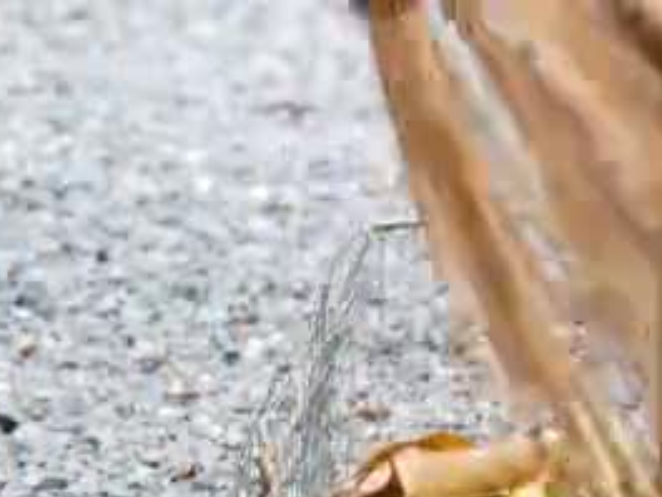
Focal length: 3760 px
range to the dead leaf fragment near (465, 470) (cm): 181
